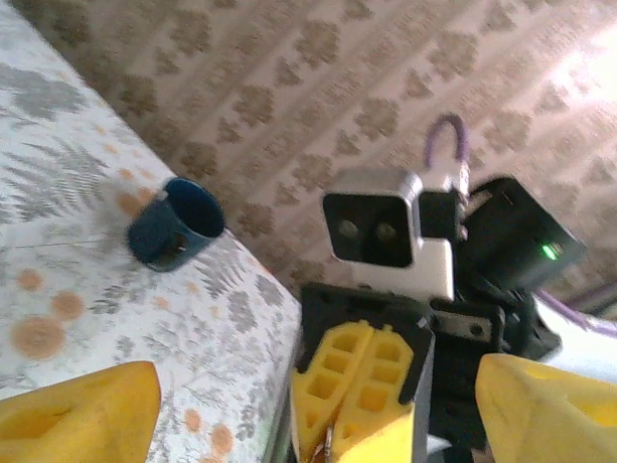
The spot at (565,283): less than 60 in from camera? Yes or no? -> yes
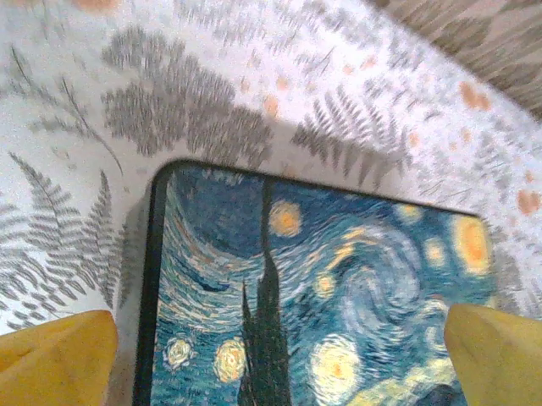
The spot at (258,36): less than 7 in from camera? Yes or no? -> no
